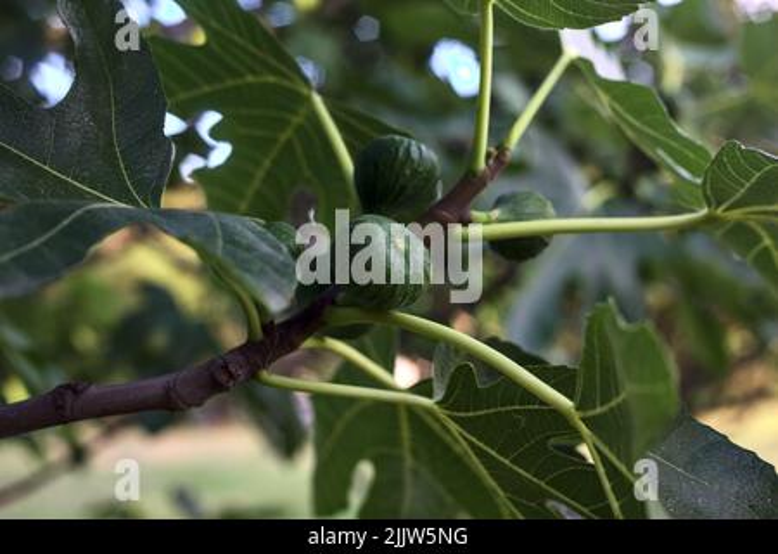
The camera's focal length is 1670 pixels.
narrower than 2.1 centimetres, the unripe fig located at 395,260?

Nope

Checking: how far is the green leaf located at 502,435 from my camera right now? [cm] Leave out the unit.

66.8

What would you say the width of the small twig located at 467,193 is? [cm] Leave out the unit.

0.9

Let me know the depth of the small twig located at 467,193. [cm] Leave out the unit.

66.1

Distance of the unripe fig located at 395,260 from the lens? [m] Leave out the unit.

0.588

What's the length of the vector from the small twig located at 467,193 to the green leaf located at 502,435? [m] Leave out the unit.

0.098

